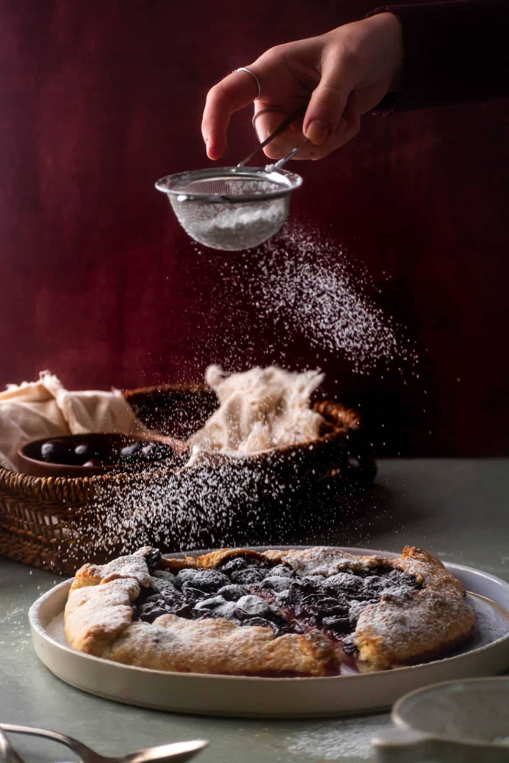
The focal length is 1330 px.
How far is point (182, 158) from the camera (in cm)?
139.5
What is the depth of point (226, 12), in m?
1.351
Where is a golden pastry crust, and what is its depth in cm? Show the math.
Pixel: (257, 644)
Opposite edges: (65, 619), (474, 616)
Size in the image = √((474 - 65)² + (619 - 616)²) = 409 px
True size ≈ 20.3 cm
Depth = focal length · true size / size in the image = 1330 · 20.3 / 409 = 66.0 cm
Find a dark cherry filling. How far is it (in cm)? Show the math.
Pixel: (271, 595)
Opposite edges: (140, 593), (418, 588)
Size in the image = √((418 - 140)² + (593 - 588)²) = 278 px
True size ≈ 14.5 cm
Depth = focal length · true size / size in the image = 1330 · 14.5 / 278 = 69.4 cm
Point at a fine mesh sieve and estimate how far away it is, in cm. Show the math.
Pixel: (233, 201)
Opposite edges: (177, 216), (300, 181)
Size in the image = √((300 - 177)² + (216 - 181)²) = 128 px
True size ≈ 7.8 cm
Depth = focal length · true size / size in the image = 1330 · 7.8 / 128 = 81.0 cm
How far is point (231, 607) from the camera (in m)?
0.681
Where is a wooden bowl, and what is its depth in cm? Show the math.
Pixel: (94, 442)
Opposite edges: (19, 461), (184, 446)
Size in the image = √((184 - 19)² + (461 - 446)²) = 166 px
True size ≈ 11.8 cm
Depth = focal length · true size / size in the image = 1330 · 11.8 / 166 = 94.5 cm
